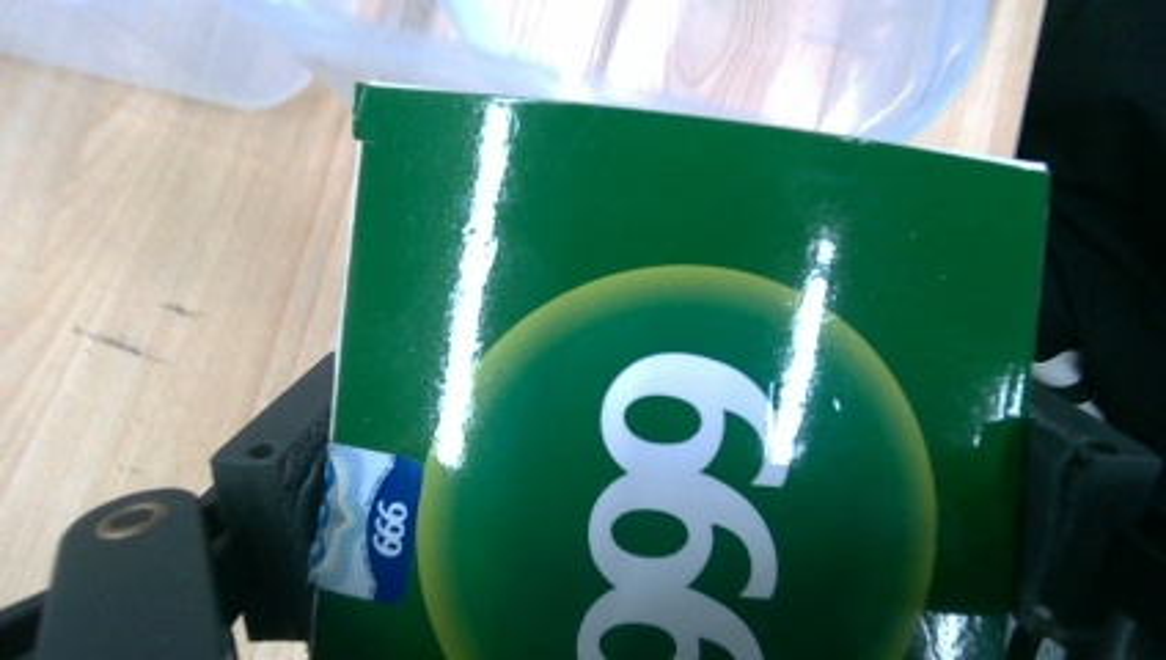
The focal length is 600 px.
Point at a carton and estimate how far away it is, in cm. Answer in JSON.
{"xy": [688, 301], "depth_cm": 6.7}
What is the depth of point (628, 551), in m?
0.07
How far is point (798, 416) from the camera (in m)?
0.07
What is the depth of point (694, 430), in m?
0.07
